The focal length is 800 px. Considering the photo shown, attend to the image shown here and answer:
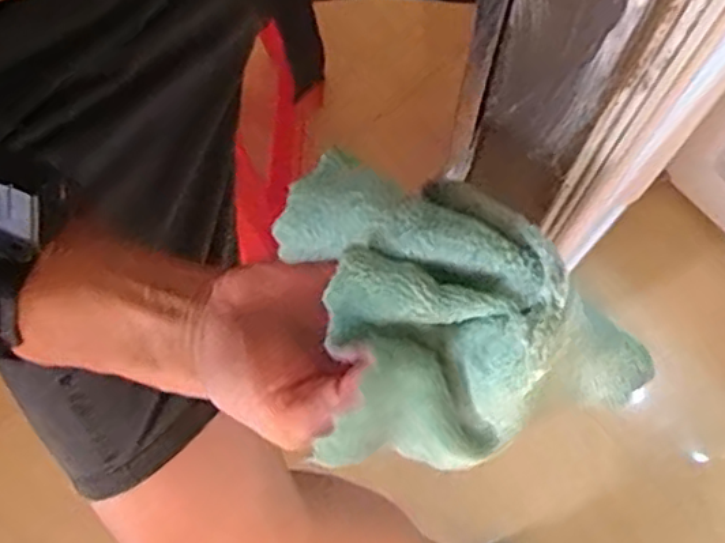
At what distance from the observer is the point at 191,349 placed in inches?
13.28

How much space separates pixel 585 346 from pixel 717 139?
0.662 m

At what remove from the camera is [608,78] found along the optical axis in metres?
0.255

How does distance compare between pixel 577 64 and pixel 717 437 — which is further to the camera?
pixel 717 437

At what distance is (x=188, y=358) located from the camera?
1.109ft

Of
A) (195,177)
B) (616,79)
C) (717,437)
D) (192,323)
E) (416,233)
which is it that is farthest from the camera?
(717,437)

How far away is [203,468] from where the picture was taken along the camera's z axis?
52.2 centimetres

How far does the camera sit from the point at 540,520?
0.902m

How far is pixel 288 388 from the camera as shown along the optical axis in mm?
305

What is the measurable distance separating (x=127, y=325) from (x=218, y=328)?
1.78 inches

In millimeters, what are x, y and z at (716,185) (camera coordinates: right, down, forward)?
(418, -101, 939)

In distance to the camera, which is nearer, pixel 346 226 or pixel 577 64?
pixel 577 64

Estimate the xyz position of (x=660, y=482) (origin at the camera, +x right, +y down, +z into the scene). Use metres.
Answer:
(0.353, 0.250, 0.936)

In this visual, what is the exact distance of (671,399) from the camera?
97.0 cm

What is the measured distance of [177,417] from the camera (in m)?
0.506

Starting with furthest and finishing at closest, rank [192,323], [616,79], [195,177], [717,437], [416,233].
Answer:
[717,437]
[195,177]
[192,323]
[416,233]
[616,79]

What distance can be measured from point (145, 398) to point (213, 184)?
14.6 cm

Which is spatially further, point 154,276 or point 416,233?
point 154,276

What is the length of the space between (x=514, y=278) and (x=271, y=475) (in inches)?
13.43

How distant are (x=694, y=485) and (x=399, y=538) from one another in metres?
0.455

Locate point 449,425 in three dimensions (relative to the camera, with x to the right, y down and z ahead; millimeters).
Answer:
(31, 56, 288)

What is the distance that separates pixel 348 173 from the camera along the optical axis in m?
0.312

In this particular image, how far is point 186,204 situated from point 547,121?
0.292 meters
